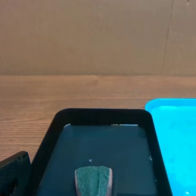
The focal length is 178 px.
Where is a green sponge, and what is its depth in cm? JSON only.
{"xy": [93, 181], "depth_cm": 23.4}
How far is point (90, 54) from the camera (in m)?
0.591
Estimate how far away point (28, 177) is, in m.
0.094
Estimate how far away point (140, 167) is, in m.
0.280
